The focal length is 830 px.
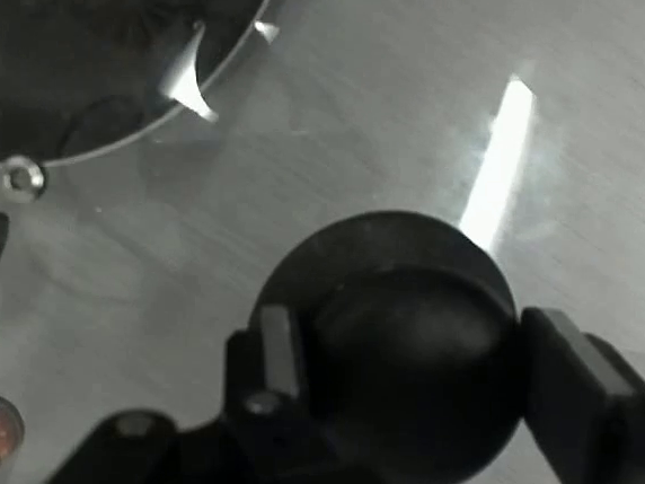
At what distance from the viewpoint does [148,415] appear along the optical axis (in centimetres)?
11.7

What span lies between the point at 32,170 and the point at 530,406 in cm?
12.3

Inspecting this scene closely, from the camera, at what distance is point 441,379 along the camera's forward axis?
0.15 meters

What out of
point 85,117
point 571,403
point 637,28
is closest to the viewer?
point 571,403

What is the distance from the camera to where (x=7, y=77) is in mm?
188

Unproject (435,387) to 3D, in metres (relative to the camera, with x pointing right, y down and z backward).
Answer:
(0.021, 0.027, -0.154)

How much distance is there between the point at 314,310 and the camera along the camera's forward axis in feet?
0.52

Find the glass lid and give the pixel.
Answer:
[604,143]

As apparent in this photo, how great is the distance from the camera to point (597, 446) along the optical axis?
13.7 cm

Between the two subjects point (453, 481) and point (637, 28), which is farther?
point (637, 28)

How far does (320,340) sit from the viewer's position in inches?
6.06

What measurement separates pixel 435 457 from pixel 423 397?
1.2 cm

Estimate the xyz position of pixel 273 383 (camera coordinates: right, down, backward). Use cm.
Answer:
(-0.8, 2.3, -13.4)

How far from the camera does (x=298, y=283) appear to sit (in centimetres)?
16.5

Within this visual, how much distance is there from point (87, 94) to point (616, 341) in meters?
0.34

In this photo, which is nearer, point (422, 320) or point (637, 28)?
point (422, 320)

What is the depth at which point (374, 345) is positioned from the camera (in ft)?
0.50

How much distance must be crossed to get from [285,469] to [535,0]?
353mm
